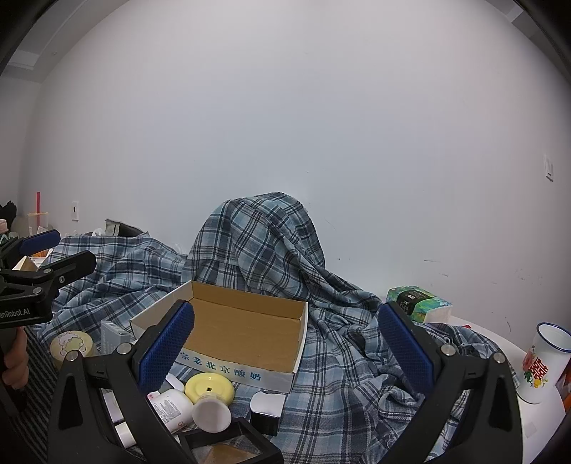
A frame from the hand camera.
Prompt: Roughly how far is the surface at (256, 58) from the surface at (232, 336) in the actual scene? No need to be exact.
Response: 701 mm.

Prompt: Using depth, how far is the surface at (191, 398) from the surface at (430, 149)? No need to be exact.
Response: 696 mm.

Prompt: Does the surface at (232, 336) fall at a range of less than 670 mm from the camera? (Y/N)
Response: Y.

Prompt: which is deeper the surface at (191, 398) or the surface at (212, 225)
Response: The surface at (212, 225).

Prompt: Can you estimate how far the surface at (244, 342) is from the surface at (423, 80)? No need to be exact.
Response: 781 mm.

